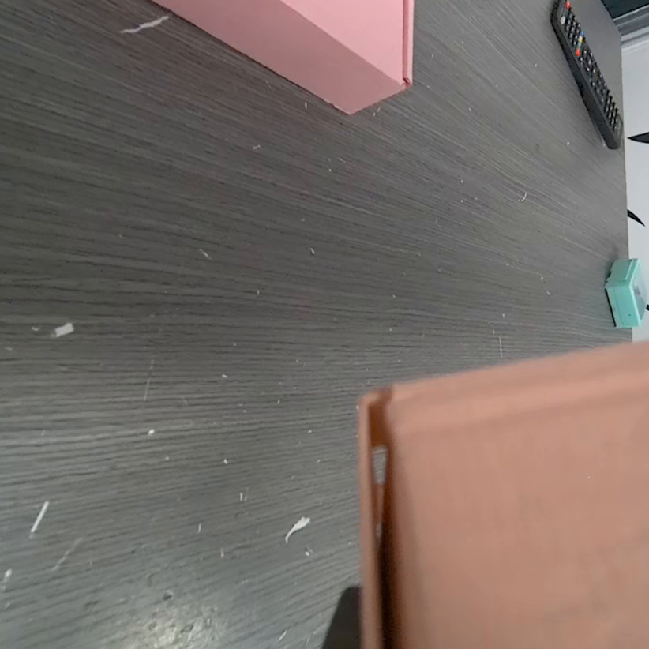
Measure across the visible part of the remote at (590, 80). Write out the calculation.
Actual size ≈ 17.7 cm
Edges: (554, 2), (620, 146)
Size in the image = √((620 - 554)² + (146 - 2)²) = 158 px
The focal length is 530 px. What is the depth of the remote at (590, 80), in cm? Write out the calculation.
Distance from the camera = focal length · actual size / size in the image = 530 · 17.7 / 158 = 59.4 cm
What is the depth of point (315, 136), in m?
0.279
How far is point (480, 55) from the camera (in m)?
0.424
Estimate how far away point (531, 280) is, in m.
0.476
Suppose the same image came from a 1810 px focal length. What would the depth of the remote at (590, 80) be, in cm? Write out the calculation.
Distance from the camera = focal length · actual size / size in the image = 1810 · 17.7 / 158 = 202.8 cm
